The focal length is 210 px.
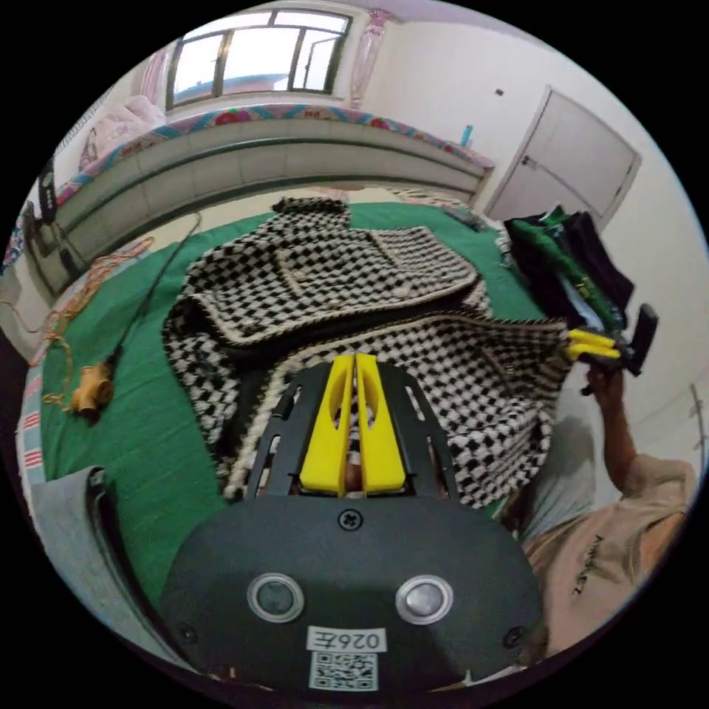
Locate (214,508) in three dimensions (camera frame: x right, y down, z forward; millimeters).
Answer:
(-172, 179, 177)

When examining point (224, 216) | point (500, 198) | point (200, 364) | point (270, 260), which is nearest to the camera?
point (200, 364)

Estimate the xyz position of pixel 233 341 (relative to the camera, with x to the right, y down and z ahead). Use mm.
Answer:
(-172, -27, 258)

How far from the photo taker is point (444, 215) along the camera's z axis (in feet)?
2.307

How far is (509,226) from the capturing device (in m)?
0.580

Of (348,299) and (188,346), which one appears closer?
(188,346)

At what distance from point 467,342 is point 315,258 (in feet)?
1.082

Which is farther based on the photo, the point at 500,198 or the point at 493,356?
the point at 500,198

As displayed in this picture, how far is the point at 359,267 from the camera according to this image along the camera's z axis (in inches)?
15.52

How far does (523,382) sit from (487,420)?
116 mm

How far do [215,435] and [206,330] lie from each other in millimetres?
151

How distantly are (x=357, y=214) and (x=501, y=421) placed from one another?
0.635m

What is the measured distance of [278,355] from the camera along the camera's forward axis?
283 mm

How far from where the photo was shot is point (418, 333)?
349 millimetres

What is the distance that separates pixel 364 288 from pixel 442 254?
278 mm

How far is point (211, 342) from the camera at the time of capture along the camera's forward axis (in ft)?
0.823

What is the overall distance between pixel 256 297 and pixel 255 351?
0.100 m

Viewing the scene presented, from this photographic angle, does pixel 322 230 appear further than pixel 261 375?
Yes

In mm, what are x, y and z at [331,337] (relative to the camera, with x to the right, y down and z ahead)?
(-37, -36, 314)

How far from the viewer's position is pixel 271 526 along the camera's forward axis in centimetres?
4.4

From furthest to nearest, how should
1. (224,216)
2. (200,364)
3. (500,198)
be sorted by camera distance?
(500,198)
(224,216)
(200,364)

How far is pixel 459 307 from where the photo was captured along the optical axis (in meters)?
0.422

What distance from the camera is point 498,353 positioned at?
0.348m
